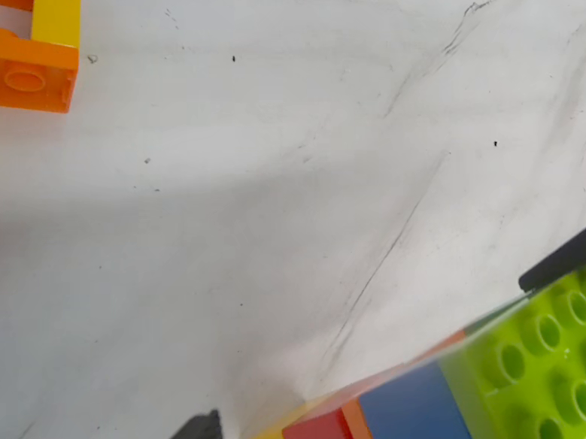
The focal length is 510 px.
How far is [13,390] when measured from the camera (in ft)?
0.671

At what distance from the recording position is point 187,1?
0.963ft

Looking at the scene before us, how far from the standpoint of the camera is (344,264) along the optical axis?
0.273 meters

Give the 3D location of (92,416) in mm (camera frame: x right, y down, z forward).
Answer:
(-66, 63, 209)

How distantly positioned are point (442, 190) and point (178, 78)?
0.558 ft

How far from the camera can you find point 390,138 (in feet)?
1.055

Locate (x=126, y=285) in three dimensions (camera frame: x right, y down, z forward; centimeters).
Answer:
(-6.3, 2.3, 22.9)

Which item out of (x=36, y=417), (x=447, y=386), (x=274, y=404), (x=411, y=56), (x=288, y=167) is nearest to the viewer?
(x=447, y=386)

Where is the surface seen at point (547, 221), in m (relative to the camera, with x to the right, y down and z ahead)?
(0.195, 0.003, 0.361)

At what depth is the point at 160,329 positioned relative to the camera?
0.228 m

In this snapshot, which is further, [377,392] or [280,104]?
[280,104]

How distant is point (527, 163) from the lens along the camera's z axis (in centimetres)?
37.8

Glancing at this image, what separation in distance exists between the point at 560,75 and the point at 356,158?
0.966 feet

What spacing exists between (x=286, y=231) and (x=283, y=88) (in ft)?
0.275

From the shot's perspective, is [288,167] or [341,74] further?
[341,74]

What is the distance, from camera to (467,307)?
0.972 feet

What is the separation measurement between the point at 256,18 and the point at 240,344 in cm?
17.9

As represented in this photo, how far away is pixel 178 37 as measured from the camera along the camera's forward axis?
28.2cm

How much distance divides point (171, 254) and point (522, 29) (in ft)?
1.319

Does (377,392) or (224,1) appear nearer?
(377,392)

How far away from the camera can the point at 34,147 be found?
234 millimetres

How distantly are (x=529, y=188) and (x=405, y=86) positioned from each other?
12.5cm

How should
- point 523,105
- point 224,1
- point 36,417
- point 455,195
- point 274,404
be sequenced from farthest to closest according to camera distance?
1. point 523,105
2. point 455,195
3. point 224,1
4. point 274,404
5. point 36,417
